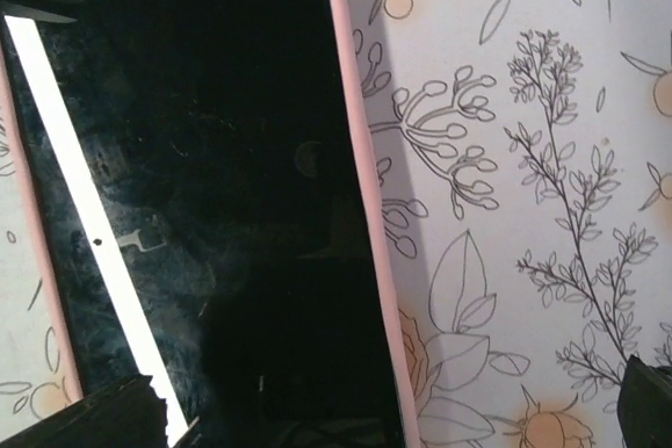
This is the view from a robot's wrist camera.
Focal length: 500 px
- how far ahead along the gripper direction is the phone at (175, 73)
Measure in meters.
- 0.044 meters
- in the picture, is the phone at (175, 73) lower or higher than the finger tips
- higher
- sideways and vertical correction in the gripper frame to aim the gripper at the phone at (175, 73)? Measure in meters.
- 0.053 meters to the left / 0.054 meters up
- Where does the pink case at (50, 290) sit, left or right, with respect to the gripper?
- left
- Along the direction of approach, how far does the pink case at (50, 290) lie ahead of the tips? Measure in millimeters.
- 27 millimeters
